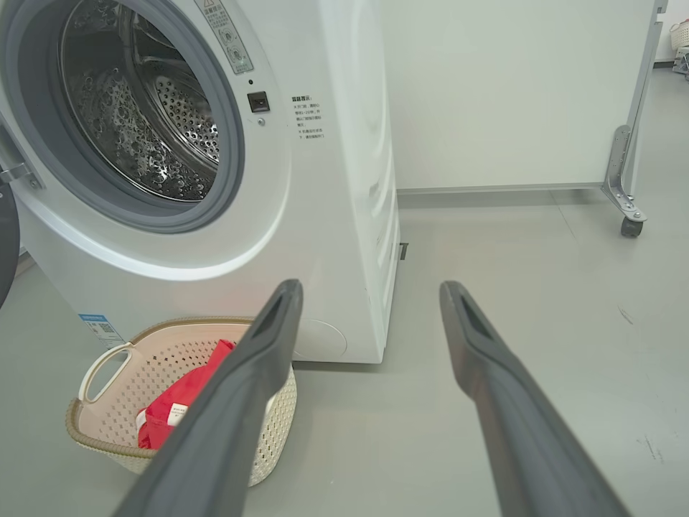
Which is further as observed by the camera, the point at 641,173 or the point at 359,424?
the point at 641,173

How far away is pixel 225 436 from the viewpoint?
0.063 metres

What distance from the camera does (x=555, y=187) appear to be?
1.030m

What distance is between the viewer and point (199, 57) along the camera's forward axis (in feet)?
1.357

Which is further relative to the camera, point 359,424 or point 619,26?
point 619,26

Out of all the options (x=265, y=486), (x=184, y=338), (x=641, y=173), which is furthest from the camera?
(x=641, y=173)

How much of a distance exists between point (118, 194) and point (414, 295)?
625 mm

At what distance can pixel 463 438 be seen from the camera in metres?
0.516

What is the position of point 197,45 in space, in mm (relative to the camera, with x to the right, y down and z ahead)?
(-168, -240, 408)

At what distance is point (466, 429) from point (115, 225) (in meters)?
0.659

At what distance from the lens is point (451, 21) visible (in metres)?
0.863

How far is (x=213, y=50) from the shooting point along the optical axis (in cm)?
41.2

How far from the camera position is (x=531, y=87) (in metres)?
0.901

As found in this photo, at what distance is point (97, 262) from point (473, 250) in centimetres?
84.9

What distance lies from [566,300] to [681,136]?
1310 millimetres

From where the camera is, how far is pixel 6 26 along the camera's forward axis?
430mm

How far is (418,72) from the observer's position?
93.6 centimetres

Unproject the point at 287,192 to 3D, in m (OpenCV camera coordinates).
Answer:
(-0.078, -0.087, 0.467)

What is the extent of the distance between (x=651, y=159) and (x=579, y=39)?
73.1 cm

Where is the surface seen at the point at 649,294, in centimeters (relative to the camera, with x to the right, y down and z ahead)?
(64.9, 7.4, 70.5)

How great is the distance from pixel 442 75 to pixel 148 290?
0.863 metres

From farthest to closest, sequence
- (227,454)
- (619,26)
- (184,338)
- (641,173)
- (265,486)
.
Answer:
(641,173) → (619,26) → (184,338) → (265,486) → (227,454)

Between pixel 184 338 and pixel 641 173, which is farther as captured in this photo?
pixel 641 173
